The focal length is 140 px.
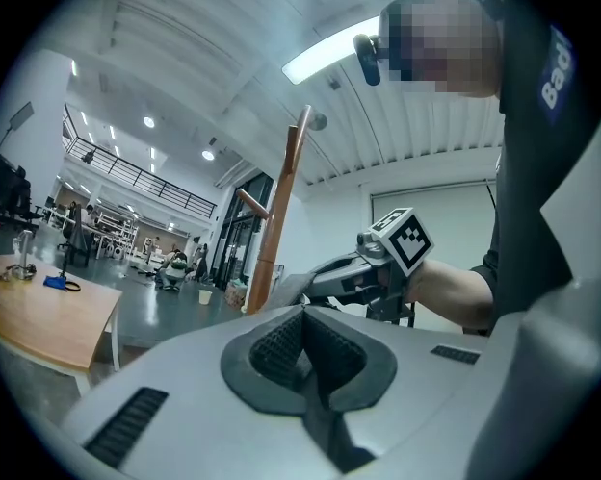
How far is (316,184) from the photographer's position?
2.440 meters

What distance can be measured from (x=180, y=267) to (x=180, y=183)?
3.368 meters

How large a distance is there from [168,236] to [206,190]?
214.5 cm

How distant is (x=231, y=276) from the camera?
3406 millimetres

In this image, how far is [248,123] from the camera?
1398 mm

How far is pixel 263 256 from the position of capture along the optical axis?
238 mm

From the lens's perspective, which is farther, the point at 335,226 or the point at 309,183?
the point at 309,183

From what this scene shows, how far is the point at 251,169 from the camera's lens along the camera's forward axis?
376.0 centimetres

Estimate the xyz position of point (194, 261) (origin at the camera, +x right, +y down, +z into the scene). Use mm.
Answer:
(-3344, 677, 3968)

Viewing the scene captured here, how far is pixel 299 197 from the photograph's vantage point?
8.256 ft

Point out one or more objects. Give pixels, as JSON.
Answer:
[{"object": "dark strap", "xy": [322, 416]}]

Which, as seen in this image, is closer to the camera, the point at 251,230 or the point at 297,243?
the point at 297,243

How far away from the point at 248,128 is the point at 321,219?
5.328 feet

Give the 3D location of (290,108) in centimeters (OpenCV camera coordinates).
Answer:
(-11.0, -140.3, 122.0)

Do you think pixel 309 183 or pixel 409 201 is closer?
pixel 409 201

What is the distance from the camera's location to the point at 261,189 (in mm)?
3732

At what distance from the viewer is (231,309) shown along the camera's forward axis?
2.362 m

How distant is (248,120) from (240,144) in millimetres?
309
